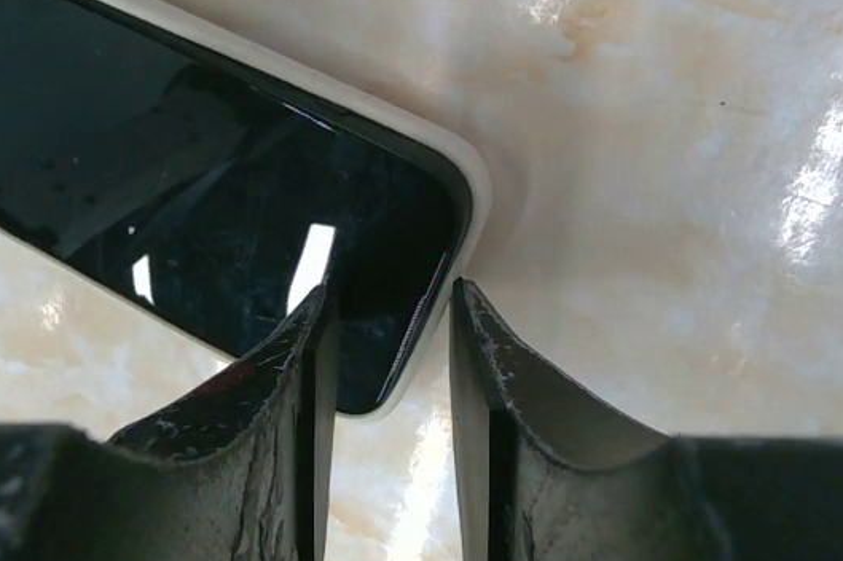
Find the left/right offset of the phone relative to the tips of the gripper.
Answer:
51mm left
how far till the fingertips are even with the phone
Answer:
approx. 27mm
